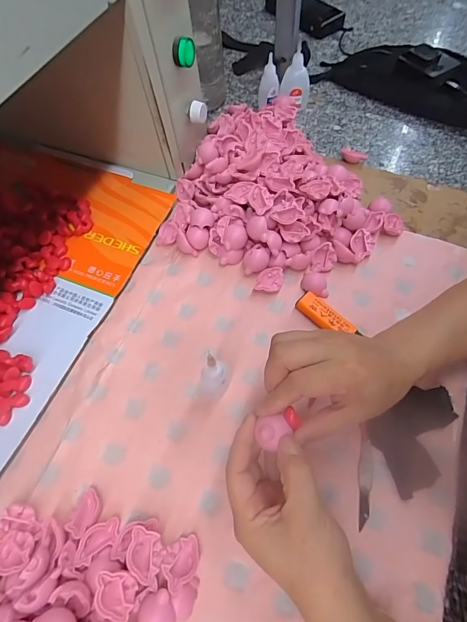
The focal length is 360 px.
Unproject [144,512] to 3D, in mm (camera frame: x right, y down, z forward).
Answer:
(-75, 171, 321)

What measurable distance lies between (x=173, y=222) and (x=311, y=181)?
0.172 meters

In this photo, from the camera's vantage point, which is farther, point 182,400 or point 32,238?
point 32,238

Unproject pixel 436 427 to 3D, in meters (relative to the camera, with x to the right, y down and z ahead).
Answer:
(0.189, 0.106, 0.331)

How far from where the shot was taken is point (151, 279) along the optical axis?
42.1cm

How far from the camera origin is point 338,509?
315 mm

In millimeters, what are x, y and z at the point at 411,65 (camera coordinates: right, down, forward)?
(280, -387, 541)

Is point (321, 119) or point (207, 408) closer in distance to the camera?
point (207, 408)

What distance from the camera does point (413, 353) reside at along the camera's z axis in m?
0.291

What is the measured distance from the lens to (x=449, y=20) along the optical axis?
638 millimetres

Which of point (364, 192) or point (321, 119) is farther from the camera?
point (321, 119)

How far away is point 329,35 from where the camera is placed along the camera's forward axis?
63.3 centimetres

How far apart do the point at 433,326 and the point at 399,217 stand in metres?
0.187

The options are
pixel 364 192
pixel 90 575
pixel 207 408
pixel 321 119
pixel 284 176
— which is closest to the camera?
pixel 90 575

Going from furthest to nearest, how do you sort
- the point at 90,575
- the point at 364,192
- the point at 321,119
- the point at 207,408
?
1. the point at 321,119
2. the point at 364,192
3. the point at 207,408
4. the point at 90,575

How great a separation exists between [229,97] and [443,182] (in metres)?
0.353

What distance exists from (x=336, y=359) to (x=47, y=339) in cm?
29.4

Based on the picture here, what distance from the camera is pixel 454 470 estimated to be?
0.320 m

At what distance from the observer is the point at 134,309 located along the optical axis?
0.404 meters

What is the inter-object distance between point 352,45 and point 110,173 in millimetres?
496

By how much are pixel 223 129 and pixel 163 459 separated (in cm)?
40.2

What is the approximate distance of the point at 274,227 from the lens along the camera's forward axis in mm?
410

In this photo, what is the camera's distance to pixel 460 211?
0.447m
